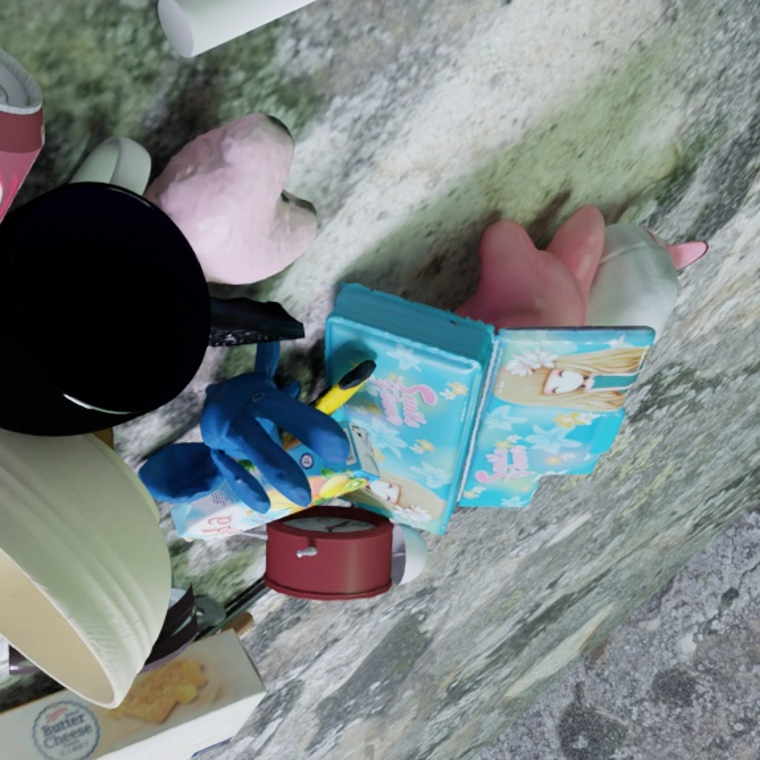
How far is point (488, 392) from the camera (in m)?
0.730
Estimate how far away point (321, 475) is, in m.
0.709
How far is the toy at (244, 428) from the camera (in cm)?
64.5
